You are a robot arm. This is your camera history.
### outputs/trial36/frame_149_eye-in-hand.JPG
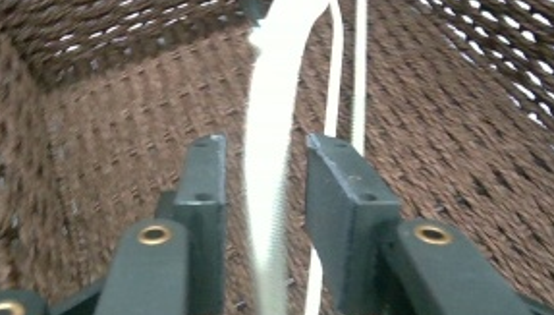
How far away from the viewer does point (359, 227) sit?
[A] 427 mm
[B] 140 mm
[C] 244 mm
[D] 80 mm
D
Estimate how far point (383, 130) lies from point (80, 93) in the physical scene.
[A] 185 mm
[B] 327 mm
A
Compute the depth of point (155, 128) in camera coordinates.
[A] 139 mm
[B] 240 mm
B
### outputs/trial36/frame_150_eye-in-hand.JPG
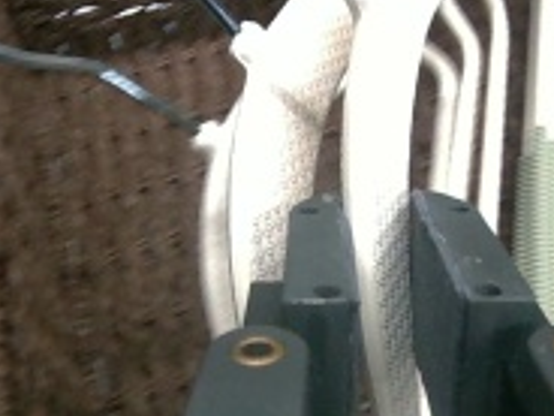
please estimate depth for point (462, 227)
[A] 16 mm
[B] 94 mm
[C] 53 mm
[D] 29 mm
B
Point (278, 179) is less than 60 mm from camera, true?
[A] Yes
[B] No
B
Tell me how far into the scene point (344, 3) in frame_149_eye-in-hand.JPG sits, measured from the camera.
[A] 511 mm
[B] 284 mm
B
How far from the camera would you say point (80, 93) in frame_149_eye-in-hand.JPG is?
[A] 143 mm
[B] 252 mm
B
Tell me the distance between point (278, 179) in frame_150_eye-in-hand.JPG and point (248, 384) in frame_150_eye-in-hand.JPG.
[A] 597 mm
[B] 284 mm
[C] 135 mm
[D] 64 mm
D
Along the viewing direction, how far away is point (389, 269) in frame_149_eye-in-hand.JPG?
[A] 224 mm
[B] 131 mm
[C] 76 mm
C
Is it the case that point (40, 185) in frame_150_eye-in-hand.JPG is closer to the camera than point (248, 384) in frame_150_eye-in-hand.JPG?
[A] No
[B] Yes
A
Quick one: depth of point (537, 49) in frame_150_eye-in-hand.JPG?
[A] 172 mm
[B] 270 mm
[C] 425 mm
B
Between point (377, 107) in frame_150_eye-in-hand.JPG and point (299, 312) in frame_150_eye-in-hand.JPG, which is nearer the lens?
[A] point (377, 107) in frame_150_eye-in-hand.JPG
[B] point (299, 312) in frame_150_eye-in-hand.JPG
B
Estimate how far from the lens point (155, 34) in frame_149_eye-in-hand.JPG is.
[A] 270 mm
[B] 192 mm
A
